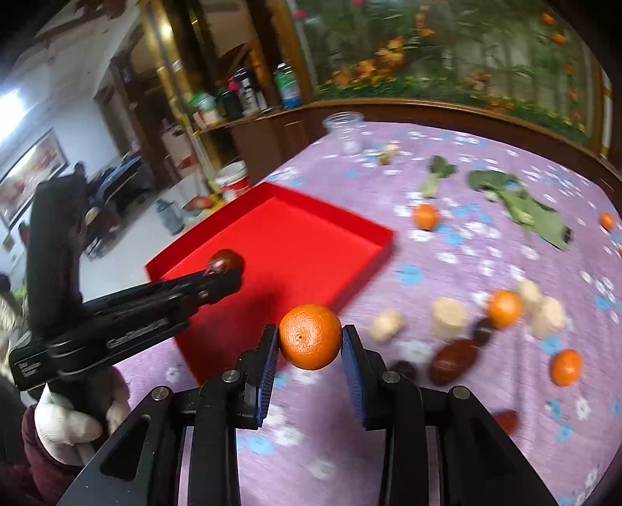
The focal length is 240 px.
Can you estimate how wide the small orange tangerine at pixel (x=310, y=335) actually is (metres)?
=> approximately 0.030 metres
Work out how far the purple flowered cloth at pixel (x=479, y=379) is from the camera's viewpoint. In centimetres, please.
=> approximately 14.1 centimetres
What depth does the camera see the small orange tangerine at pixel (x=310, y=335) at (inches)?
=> approximately 4.2 inches
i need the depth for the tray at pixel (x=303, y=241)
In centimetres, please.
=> approximately 29.6 centimetres
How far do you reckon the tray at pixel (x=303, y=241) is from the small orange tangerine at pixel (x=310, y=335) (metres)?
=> approximately 0.201 metres
